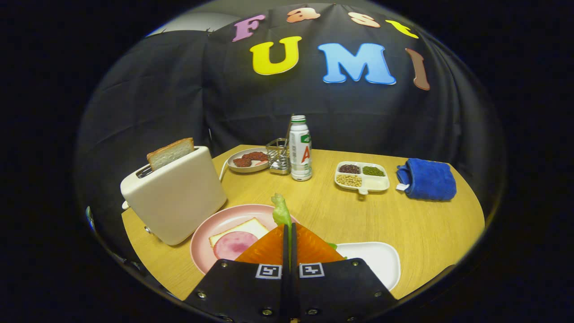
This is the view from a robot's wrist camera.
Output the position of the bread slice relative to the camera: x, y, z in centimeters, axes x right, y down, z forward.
(-22.8, -2.4, 20.1)

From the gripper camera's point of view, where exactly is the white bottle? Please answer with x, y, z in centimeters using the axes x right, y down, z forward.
(2.5, -4.0, 38.1)

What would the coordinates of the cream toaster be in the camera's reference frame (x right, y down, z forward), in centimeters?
(-21.1, 6.6, 19.2)

